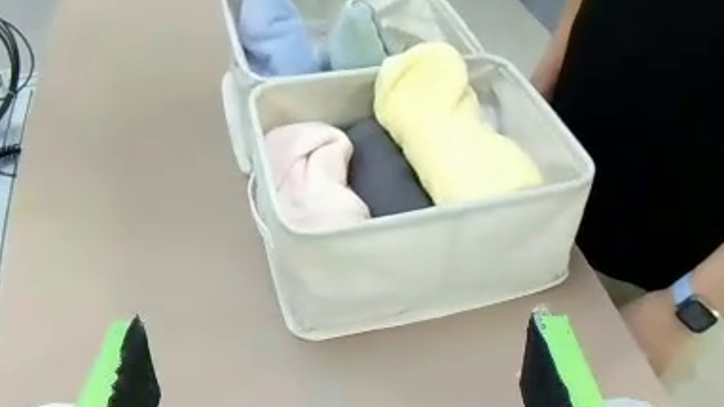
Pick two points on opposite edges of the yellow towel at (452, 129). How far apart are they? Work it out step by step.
Physical size ≈ 8.3 cm
Opposite edges: (407, 160), (480, 111)
Size in pixels = √((480 − 407)² + (160 − 111)²) = 88 px
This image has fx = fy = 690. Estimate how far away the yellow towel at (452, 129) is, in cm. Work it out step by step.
Depth = focal length × physical size ÷ size in pixels = 690 × 8.3 ÷ 88 = 65.1 cm
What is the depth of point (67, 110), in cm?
86.9
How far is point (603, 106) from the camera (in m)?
0.704
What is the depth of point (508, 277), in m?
0.615
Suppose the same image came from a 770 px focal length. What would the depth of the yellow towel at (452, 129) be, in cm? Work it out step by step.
Depth = focal length × physical size ÷ size in pixels = 770 × 8.3 ÷ 88 = 72.6 cm
